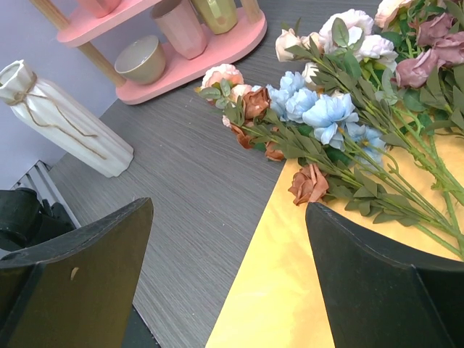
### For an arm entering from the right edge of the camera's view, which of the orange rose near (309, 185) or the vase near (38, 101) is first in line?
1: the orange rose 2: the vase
1

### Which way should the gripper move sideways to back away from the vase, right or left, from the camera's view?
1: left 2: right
2

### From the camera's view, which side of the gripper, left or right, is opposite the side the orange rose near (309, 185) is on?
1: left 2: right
1

